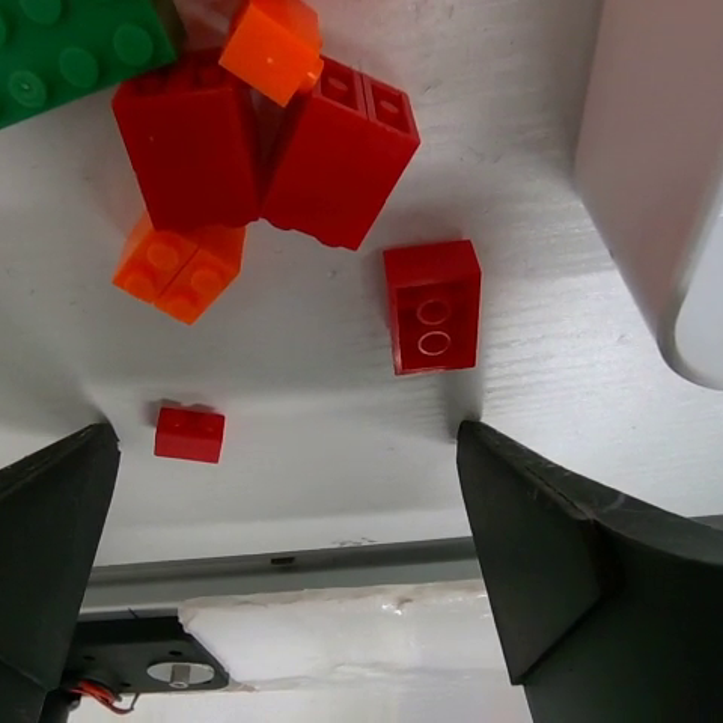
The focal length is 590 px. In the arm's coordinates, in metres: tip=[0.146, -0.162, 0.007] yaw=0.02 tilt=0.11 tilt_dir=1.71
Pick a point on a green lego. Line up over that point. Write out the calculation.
Green lego: at (11, 59)
Going straight down, the gripper lands at: (282, 433)
Error right in the picture ≈ -0.031 m
Error up in the picture ≈ 0.093 m
Picture right, in the arm's axes = (cos(yaw), sin(yaw)) = (cos(0.02), sin(0.02)) = (1.000, 0.020)
Picture up, in the arm's axes = (-sin(yaw), cos(yaw)) = (-0.020, 1.000)
Move = error right · picture right + error up · picture up = -0.031 · (1.000, 0.020) + 0.093 · (-0.020, 1.000) = (-0.033, 0.092) m
Target = tip + move = (0.146, -0.162) + (-0.033, 0.092) = (0.113, -0.070) m
Distance to move = √((-0.033)² + 0.092²) = 0.098 m
Lined up to begin with (within 0.02 m)? 0.098 ≥ 0.02, so no
